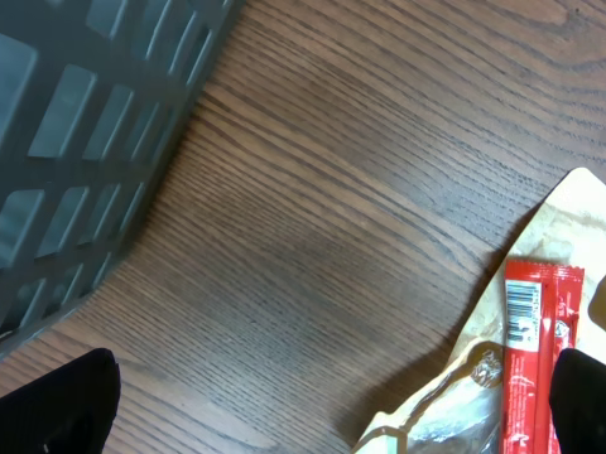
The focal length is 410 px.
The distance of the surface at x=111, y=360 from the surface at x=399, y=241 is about 16.0 centimetres.
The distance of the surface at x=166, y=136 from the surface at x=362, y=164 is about 10.3 centimetres.
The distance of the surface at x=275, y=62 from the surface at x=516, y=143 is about 13.6 centimetres.
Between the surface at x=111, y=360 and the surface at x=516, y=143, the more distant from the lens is the surface at x=516, y=143.
